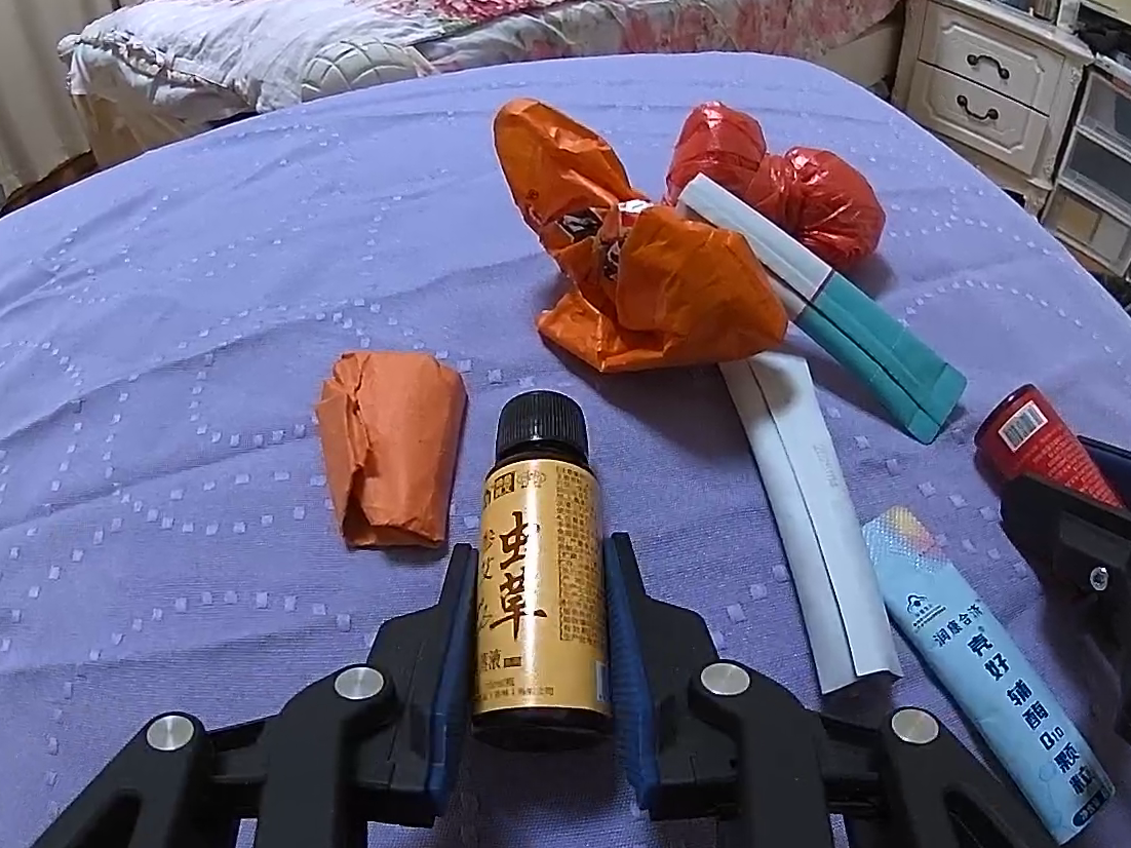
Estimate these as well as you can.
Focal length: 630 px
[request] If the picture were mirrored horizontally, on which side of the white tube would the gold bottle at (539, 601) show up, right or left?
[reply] right
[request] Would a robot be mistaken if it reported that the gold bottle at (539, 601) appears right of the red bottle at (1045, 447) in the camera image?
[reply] yes
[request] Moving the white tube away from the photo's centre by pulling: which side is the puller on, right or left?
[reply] right
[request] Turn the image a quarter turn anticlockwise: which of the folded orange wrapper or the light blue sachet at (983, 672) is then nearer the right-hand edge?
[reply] the light blue sachet
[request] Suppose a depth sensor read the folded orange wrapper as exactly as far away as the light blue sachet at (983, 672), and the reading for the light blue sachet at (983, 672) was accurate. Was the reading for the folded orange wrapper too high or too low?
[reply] too low
